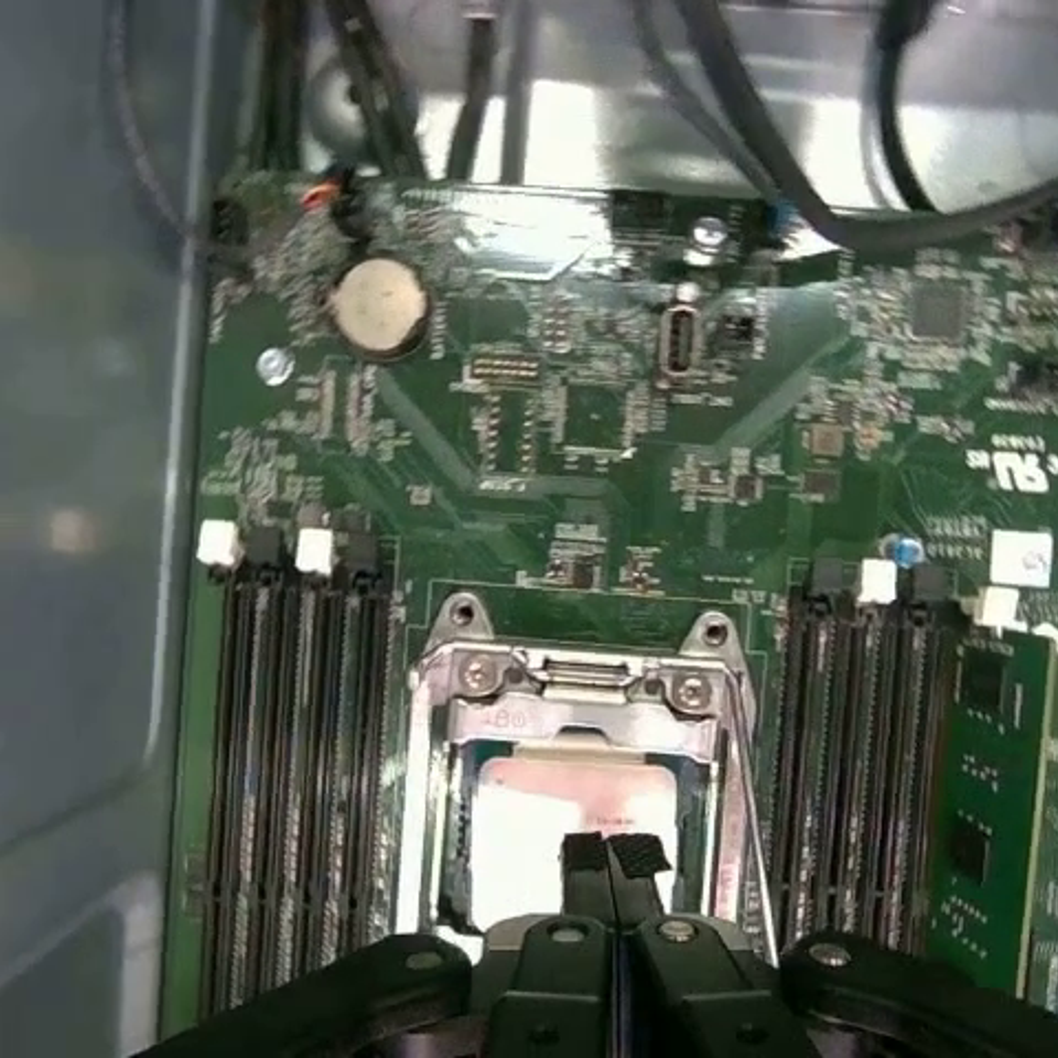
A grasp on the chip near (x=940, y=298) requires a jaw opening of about 1.3 centimeters.
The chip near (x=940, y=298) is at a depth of 19.2 centimeters.
